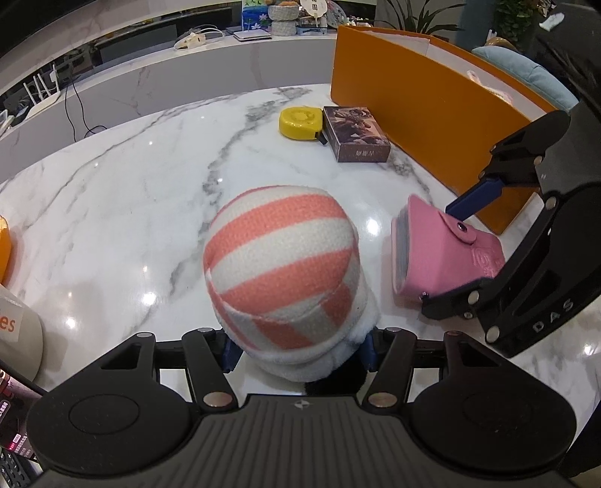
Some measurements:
Which object has the greater depth, the spot at (445, 256) or the spot at (78, 145)? Answer in a sentence.
Answer: Seen from the camera, of the spot at (445, 256) and the spot at (78, 145) the further one is the spot at (78, 145).
I want to know how far the spot at (247, 151) is from the camera. Answer in a sentence.
Answer: Measured from the camera, the spot at (247, 151) is 0.287 metres away.
Work out how much farther the spot at (189, 271) lies from the camera than the spot at (330, 262) does. Answer in a sentence.
Answer: Compared with the spot at (330, 262), the spot at (189, 271) is farther from the lens by 0.124 metres.
how far away is the spot at (78, 145) from the spot at (247, 151)
Answer in a sentence.
Answer: As the crow flies, the spot at (247, 151) to the spot at (78, 145) is 0.296 metres.
The spot at (497, 361) closer than 0.1 metres to the lens? Return a boolean.
Answer: true
From the camera, how far is the spot at (522, 327)? Answer in a sentence.
Answer: In this image, the depth of the spot at (522, 327) is roughly 0.083 metres.
